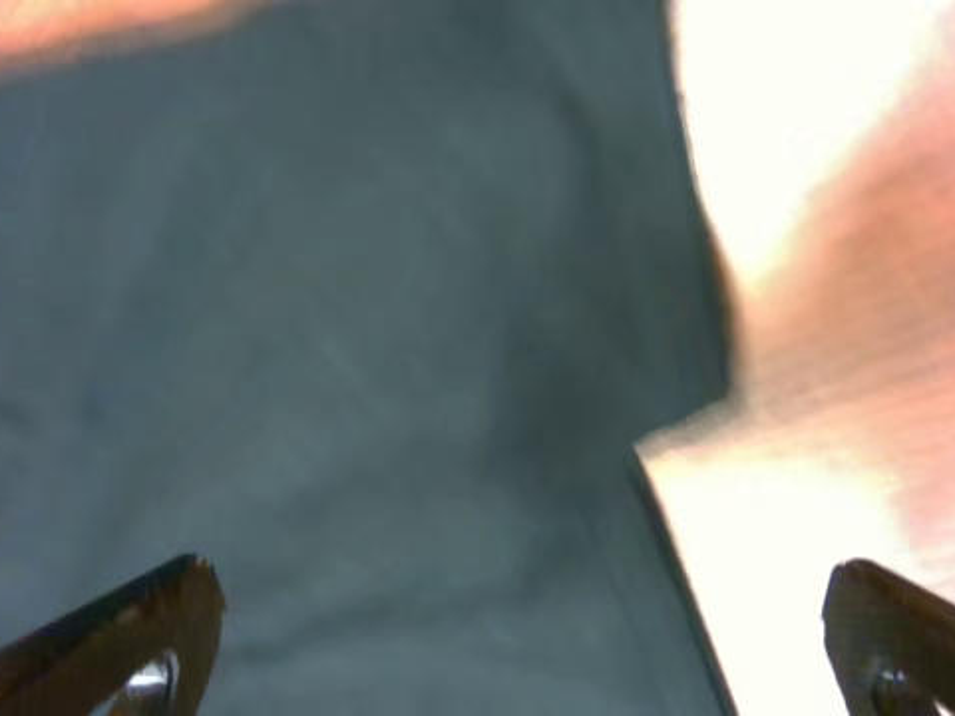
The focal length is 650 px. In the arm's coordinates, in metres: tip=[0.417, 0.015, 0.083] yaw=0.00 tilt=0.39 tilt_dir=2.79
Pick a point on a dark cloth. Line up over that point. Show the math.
Dark cloth: pixel (309, 321)
Going straight down, the gripper lands at: (644, 392)
Offset right in the picture ≈ -0.114 m
Offset up in the picture ≈ 0.008 m
Picture right, in the arm's axes = (cos(yaw), sin(yaw)) = (cos(0.00), sin(0.00)) = (1.000, 0.000)
Picture up, in the arm's axes = (-sin(yaw), cos(yaw)) = (0.000, 1.000)
Move = offset right × picture right + offset up × picture up = -0.114 × (1.000, 0.000) + 0.008 × (0.000, 1.000) = (-0.114, 0.008) m
Target = tip + move = (0.417, 0.015) + (-0.114, 0.008) = (0.303, 0.023) m
Length of the move = √((-0.114)² + 0.008²) = 0.114 m
Lined up before the move (within 0.02 m)? 0.114 ≥ 0.02, so no
